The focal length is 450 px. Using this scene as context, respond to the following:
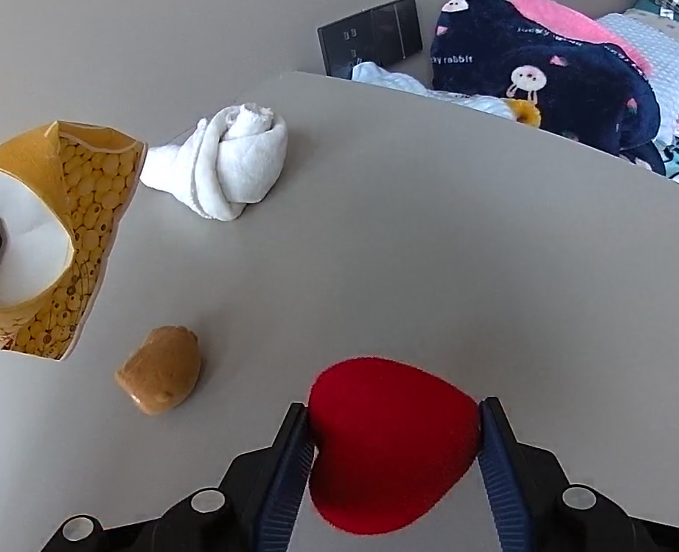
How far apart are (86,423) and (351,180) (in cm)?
22.3

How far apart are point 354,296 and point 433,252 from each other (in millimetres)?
49

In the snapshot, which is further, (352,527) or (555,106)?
(555,106)

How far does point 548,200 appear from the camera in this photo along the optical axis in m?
0.249

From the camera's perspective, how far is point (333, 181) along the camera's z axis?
0.304 m

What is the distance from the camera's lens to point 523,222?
241 mm

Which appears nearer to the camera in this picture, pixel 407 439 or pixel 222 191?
pixel 407 439

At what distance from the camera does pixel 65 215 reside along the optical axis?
119mm

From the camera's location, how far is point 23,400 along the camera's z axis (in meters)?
0.231

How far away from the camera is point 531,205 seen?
0.818ft

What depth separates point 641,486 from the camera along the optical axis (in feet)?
0.433

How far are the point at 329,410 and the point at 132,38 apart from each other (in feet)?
1.278

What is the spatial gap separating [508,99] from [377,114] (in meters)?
0.183

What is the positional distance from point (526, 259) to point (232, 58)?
0.362 meters

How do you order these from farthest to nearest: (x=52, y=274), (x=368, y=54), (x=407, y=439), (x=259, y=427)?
(x=368, y=54), (x=259, y=427), (x=52, y=274), (x=407, y=439)

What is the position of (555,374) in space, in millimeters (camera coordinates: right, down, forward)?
(92, 42, 175)

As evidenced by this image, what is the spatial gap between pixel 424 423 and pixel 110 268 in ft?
0.889

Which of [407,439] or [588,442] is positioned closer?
[407,439]

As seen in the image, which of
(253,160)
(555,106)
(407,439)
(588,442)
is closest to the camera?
(407,439)

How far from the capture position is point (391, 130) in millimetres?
335

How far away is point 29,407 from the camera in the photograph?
0.739ft

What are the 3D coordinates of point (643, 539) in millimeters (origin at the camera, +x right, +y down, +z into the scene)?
(53, 47, 57)

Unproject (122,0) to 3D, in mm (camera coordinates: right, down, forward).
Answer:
(-199, -243, 314)
